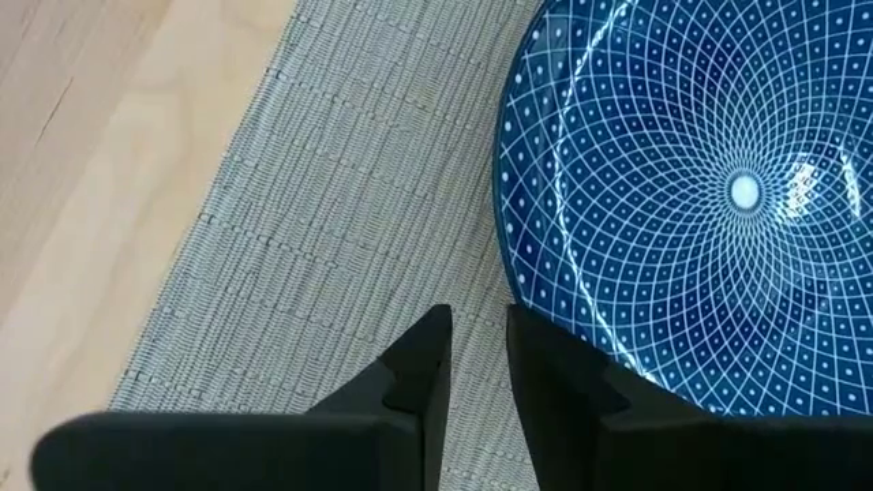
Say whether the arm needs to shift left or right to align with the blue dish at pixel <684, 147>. right
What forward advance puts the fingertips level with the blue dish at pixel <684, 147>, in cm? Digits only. 7.7
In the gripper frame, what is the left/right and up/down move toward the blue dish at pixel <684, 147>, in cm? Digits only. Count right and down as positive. [8.4, -3.5]
